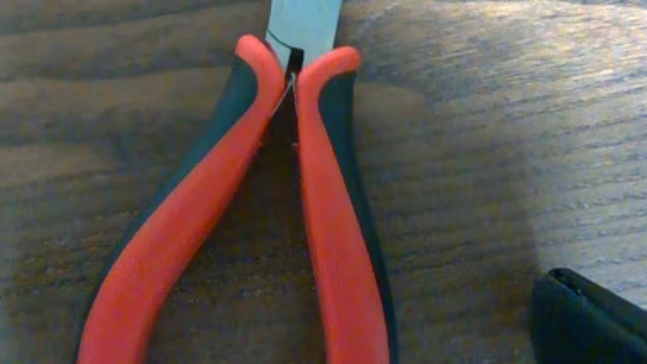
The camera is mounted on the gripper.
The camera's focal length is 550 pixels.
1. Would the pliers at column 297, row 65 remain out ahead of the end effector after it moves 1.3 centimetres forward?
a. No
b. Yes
b
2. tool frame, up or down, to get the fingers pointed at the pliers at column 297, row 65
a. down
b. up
b
